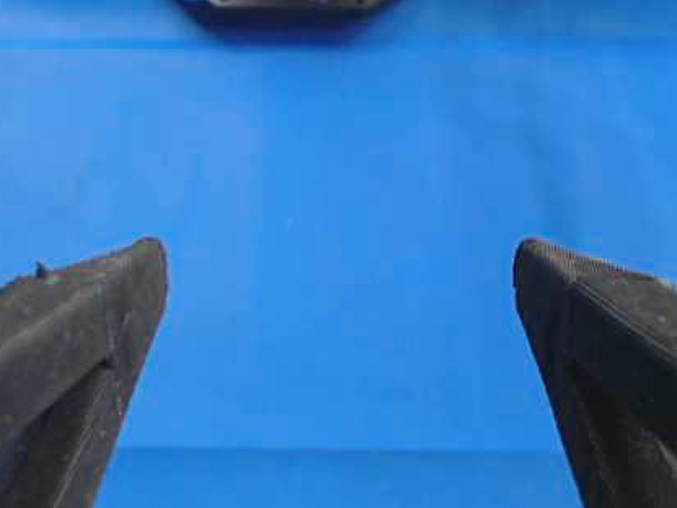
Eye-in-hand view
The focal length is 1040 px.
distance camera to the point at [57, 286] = 13.3 centimetres
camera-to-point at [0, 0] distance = 60.7 centimetres
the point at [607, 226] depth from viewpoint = 51.3 centimetres
